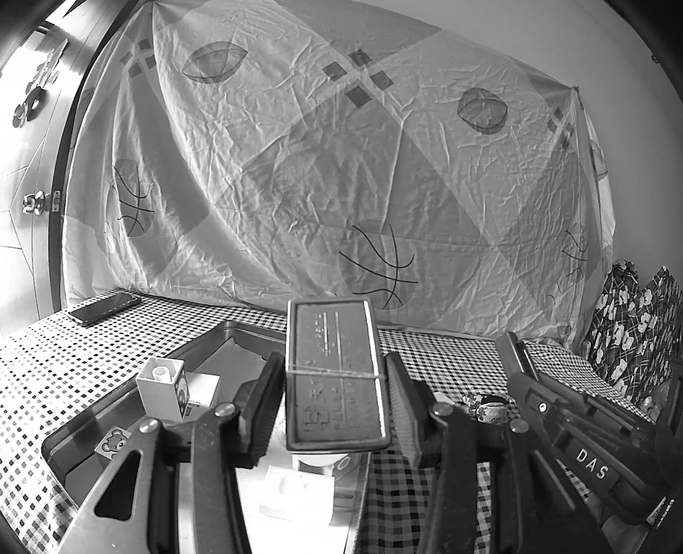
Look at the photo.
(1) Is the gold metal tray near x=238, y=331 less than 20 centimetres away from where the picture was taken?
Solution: no
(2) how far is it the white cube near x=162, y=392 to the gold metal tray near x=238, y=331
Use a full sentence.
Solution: From the white cube near x=162, y=392 to the gold metal tray near x=238, y=331 it is 17.8 centimetres.
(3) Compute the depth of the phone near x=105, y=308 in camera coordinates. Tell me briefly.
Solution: The depth at the phone near x=105, y=308 is 33.2 centimetres.
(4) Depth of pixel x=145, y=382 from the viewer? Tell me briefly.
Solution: The camera is separated from pixel x=145, y=382 by 13.5 centimetres.
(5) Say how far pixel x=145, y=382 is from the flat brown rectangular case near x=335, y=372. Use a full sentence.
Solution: The distance from pixel x=145, y=382 to the flat brown rectangular case near x=335, y=372 is 13.9 centimetres.
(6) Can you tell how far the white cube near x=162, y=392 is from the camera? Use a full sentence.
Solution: The white cube near x=162, y=392 appears at a camera distance of 14.0 centimetres.
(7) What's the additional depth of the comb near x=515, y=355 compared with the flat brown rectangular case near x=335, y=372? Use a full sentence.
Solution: Compared with the flat brown rectangular case near x=335, y=372, the comb near x=515, y=355 is farther from the lens by 4.9 centimetres.
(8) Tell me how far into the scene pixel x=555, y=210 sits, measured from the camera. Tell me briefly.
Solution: Pixel x=555, y=210 is at a depth of 47.4 centimetres.
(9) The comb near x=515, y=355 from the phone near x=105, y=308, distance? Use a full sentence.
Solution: A string stretched from the comb near x=515, y=355 to the phone near x=105, y=308 would measure 57.4 centimetres.
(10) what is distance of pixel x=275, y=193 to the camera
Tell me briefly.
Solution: Measured from the camera, pixel x=275, y=193 is 42.5 centimetres away.
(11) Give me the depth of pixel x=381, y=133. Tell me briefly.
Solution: The image puts pixel x=381, y=133 at a depth of 42.0 centimetres.
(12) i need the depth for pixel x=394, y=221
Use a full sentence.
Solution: From the look of it, pixel x=394, y=221 is 45.2 centimetres from the camera.
